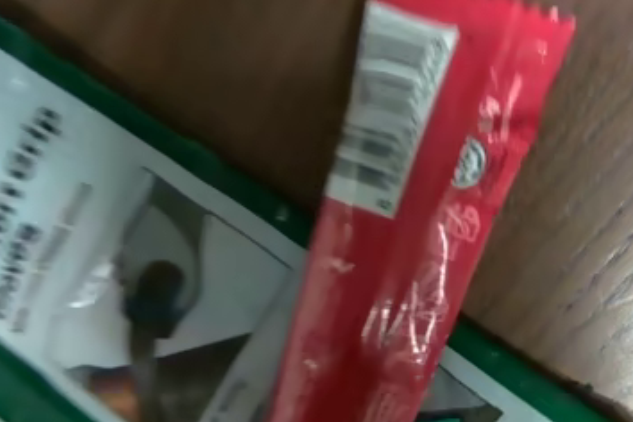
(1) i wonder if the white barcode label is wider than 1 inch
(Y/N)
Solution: N
